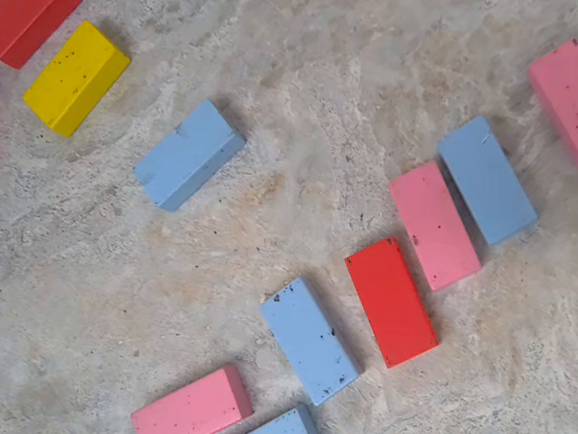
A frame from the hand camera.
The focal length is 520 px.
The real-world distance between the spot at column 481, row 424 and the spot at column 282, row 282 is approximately 5.3 in.
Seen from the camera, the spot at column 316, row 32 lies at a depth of 12.7 in.
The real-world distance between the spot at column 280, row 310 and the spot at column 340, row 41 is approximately 5.9 in.
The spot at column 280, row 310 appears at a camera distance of 11.4 in.
